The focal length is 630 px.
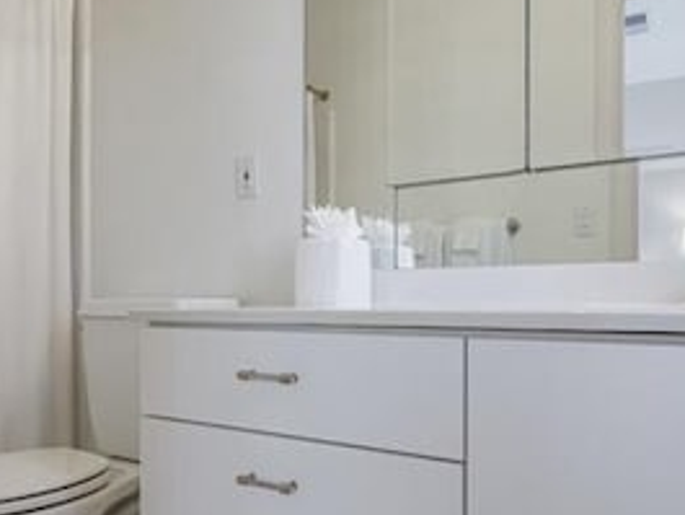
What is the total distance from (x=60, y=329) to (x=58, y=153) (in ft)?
1.72

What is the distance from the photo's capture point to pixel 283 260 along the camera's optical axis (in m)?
1.50

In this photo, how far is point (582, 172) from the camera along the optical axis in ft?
3.93

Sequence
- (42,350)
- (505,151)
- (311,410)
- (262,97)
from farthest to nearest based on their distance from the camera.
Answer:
1. (42,350)
2. (262,97)
3. (505,151)
4. (311,410)

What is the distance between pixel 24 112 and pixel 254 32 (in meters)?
0.75

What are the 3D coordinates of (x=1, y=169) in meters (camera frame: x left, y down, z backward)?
(0.97, -0.25, -1.74)

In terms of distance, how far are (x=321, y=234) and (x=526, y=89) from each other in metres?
0.49

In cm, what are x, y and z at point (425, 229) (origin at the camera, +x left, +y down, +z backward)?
(-17, -6, -135)

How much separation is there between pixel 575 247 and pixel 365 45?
0.64 m

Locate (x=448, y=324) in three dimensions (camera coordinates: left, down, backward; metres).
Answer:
(-0.13, 0.09, -0.83)

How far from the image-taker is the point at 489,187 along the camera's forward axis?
129 cm

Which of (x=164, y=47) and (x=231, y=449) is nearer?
(x=231, y=449)

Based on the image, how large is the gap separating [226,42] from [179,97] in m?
0.20

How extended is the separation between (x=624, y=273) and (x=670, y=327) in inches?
17.5

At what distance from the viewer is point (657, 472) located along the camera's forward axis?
70cm

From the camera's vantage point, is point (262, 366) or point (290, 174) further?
point (290, 174)

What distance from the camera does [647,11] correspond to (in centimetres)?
115

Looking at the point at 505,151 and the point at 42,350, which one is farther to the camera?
the point at 42,350

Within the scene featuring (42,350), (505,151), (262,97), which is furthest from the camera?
(42,350)

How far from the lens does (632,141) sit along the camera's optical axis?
1.16 meters

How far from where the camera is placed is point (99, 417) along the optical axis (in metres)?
1.60

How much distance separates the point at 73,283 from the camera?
1.88 m

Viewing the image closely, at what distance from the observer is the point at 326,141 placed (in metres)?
1.46
